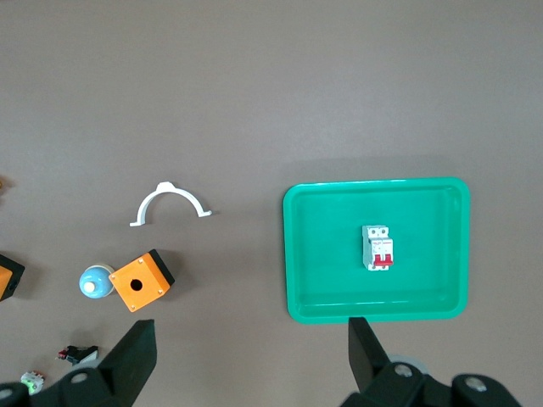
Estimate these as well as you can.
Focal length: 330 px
side shift to align with the breaker at [378, 248] (inches) = right 8
